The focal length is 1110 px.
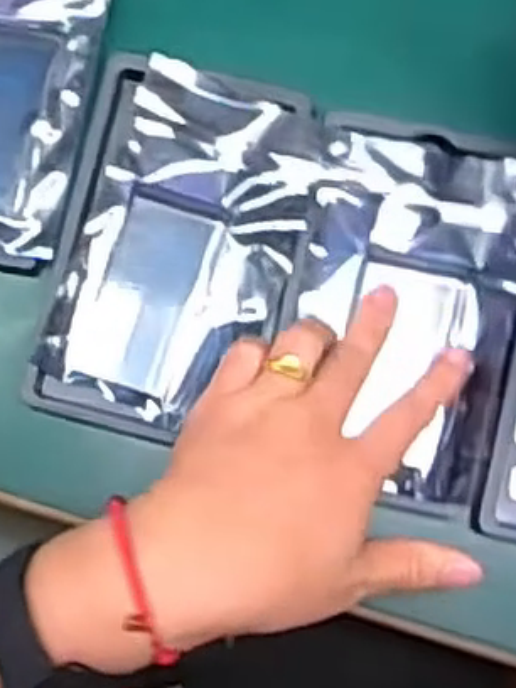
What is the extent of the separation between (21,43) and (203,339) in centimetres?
15.5

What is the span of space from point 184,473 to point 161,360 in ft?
0.286

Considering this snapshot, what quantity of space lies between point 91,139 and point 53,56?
0.041 metres

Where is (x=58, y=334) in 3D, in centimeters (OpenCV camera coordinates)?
(-8.7, -0.4, 47.6)

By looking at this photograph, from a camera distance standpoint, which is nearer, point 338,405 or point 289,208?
point 338,405

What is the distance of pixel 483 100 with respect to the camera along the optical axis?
0.507m

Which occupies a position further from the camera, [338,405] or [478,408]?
[478,408]

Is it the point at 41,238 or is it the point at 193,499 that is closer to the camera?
the point at 193,499

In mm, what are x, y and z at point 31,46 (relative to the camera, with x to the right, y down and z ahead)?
(-100, -131, 489)

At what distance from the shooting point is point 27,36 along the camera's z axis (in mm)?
490

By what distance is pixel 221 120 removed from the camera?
486 mm

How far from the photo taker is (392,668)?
0.550 meters

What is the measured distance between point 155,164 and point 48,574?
0.627ft

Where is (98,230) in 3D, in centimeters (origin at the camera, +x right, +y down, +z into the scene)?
(-7.0, -5.0, 48.3)

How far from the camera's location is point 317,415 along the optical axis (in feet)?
1.395

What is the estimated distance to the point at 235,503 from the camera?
1.300 feet

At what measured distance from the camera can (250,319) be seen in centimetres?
47.5

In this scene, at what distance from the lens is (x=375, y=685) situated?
55.0 centimetres

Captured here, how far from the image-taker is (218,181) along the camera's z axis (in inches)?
19.20

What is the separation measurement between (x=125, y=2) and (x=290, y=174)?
4.31 inches

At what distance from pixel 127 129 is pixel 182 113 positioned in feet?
0.085
